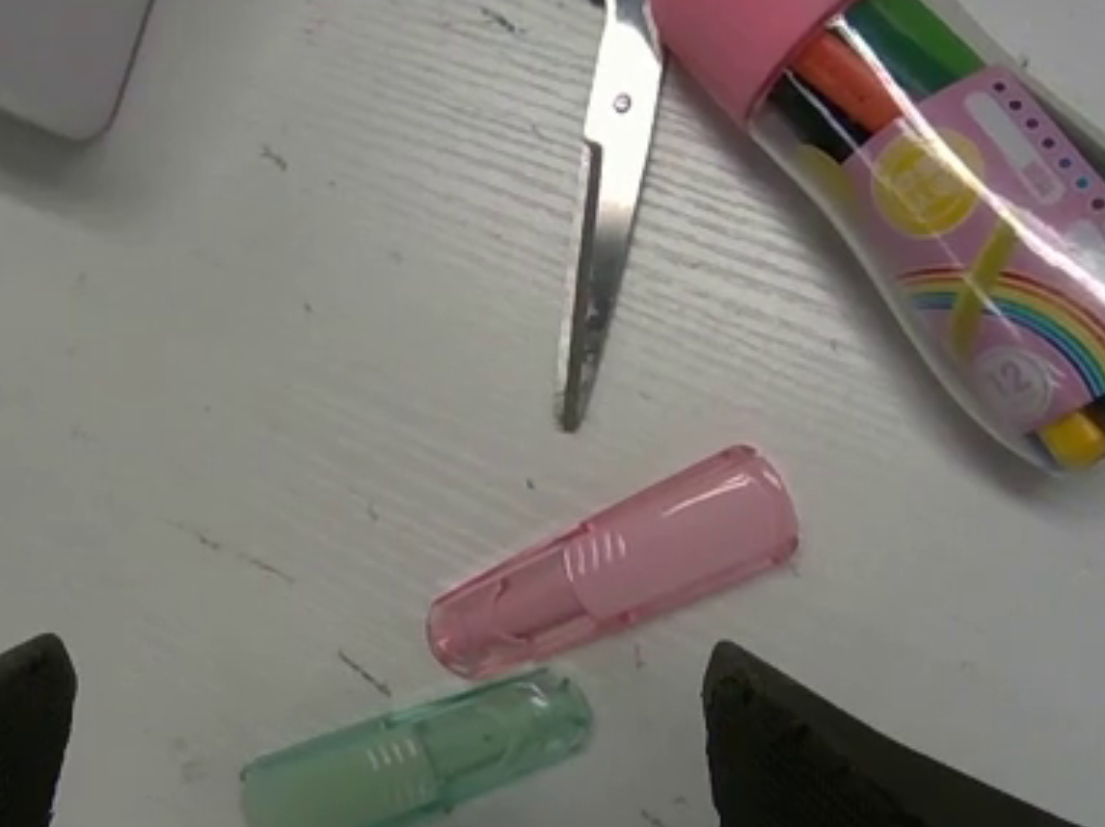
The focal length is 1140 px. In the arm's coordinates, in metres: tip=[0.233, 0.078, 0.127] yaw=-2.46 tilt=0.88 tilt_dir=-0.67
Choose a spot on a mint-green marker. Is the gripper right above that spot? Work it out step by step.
Mint-green marker: pixel (417, 764)
Where the gripper would land: (527, 598)
Error right in the picture ≈ -0.024 m
Error up in the picture ≈ -0.038 m
Picture right, in the arm's axes = (cos(yaw), sin(yaw)) = (cos(-2.46), sin(-2.46)) = (-0.777, -0.630)
Picture up, in the arm's axes = (-sin(yaw), cos(yaw)) = (0.630, -0.777)
Move = error right × picture right + error up × picture up = -0.024 × (-0.777, -0.630) + (-0.038) × (0.630, -0.777) = (-0.005, 0.045) m
Goal = tip + move = (0.233, 0.078) + (-0.005, 0.045) = (0.228, 0.123) m
Length of the move = √((-0.005)² + 0.045²) = 0.045 m
Lined up (within 0.02 m)? 0.045 ≥ 0.02, so no
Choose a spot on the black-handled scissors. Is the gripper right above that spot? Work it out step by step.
Black-handled scissors: pixel (606, 151)
Where the gripper would land: (527, 598)
Error right in the picture ≈ 0.016 m
Error up in the picture ≈ 0.100 m
Picture right, in the arm's axes = (cos(yaw), sin(yaw)) = (cos(-2.46), sin(-2.46)) = (-0.777, -0.630)
Picture up, in the arm's axes = (-sin(yaw), cos(yaw)) = (0.630, -0.777)
Move = error right × picture right + error up × picture up = 0.016 × (-0.777, -0.630) + 0.100 × (0.630, -0.777) = (0.051, -0.088) m
Goal = tip + move = (0.233, 0.078) + (0.051, -0.088) = (0.284, -0.010) m
Length of the move = √(0.051² + (-0.088)²) = 0.102 m
Lined up (within 0.02 m)? 0.102 ≥ 0.02, so no
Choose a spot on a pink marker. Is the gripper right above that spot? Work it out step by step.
Pink marker: pixel (620, 568)
Where the gripper would land: (527, 598)
Error right in the picture ≈ 0.021 m
Error up in the picture ≈ 0.008 m
Picture right, in the arm's axes = (cos(yaw), sin(yaw)) = (cos(-2.46), sin(-2.46)) = (-0.777, -0.630)
Picture up, in the arm's axes = (-sin(yaw), cos(yaw)) = (0.630, -0.777)
Move = error right × picture right + error up × picture up = 0.021 × (-0.777, -0.630) + 0.008 × (0.630, -0.777) = (-0.011, -0.019) m
Goal = tip + move = (0.233, 0.078) + (-0.011, -0.019) = (0.222, 0.059) m
Length of the move = √((-0.011)² + (-0.019)²) = 0.022 m
Lined up (within 0.02 m)? 0.022 ≥ 0.02, so no
